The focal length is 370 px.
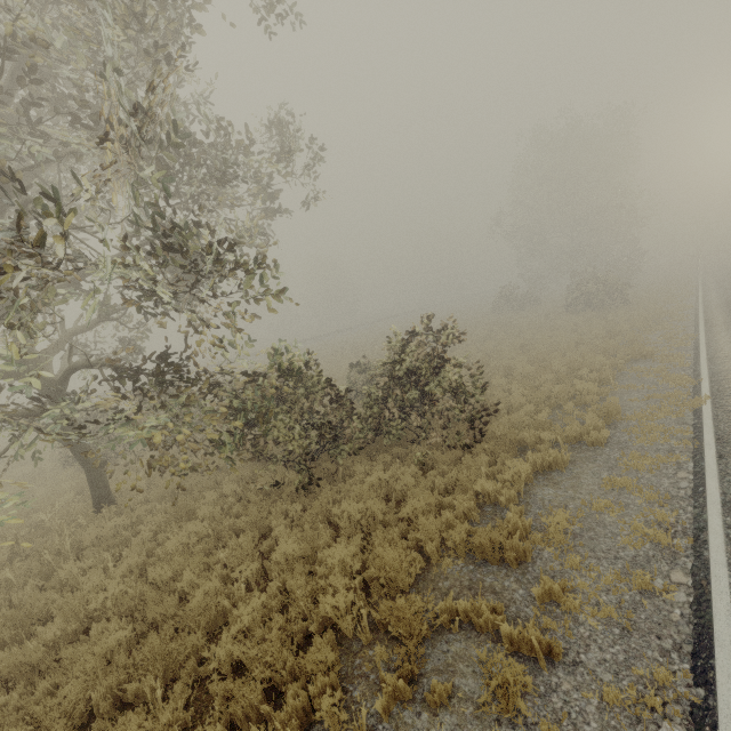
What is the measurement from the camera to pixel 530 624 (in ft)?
14.3

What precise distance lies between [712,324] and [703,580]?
58.7ft

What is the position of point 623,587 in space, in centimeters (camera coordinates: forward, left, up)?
(509, -359, -310)

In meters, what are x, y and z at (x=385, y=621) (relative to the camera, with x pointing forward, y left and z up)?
(4.82, -0.26, -3.38)

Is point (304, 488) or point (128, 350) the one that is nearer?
point (128, 350)

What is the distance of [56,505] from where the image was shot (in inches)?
412

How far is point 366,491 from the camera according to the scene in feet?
26.8

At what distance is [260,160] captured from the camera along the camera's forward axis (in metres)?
9.16

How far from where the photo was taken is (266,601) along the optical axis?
5.68 metres

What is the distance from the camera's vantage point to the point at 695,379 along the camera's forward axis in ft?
38.1

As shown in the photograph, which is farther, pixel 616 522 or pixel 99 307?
pixel 99 307

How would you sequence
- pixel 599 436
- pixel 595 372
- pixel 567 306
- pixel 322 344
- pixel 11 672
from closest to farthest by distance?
pixel 11 672, pixel 599 436, pixel 595 372, pixel 567 306, pixel 322 344

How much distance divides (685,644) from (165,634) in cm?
704

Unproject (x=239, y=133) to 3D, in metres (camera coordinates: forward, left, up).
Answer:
(10.49, 3.62, 6.67)

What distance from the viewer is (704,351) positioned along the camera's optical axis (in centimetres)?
1386

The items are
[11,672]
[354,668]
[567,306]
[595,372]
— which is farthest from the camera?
[567,306]

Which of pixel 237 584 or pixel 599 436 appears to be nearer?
pixel 237 584

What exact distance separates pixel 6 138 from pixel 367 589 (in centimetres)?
946

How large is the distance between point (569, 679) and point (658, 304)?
1199 inches

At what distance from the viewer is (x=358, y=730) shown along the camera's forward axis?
12.9ft

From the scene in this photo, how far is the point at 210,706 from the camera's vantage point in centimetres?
477
